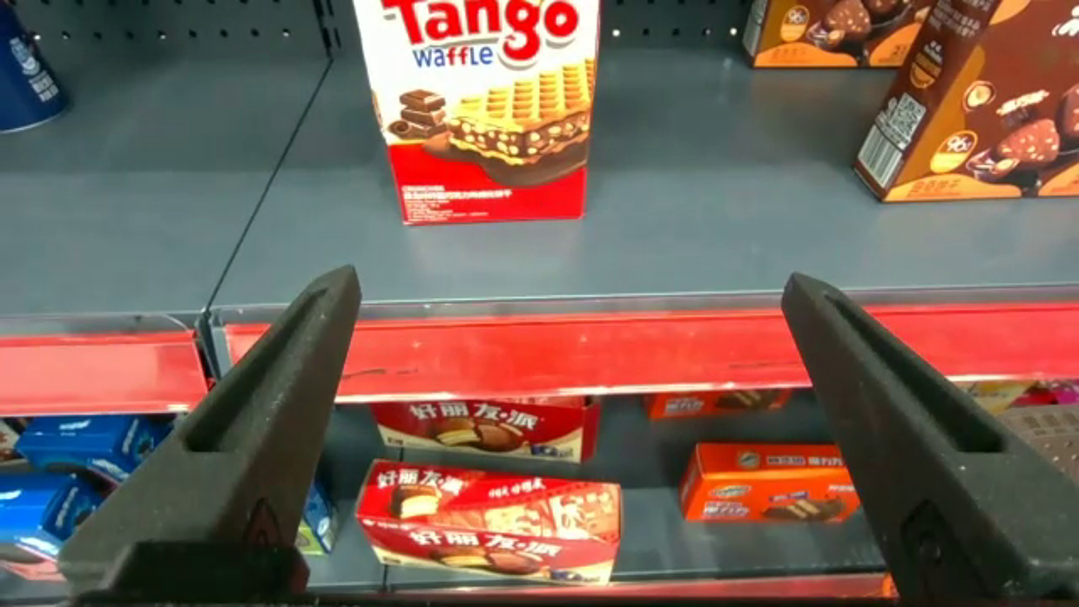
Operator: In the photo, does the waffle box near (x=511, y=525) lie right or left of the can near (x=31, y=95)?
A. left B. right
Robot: B
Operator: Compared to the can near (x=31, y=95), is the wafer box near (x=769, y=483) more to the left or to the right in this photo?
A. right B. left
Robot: A
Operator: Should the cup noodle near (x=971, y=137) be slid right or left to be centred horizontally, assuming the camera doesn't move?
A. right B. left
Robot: B
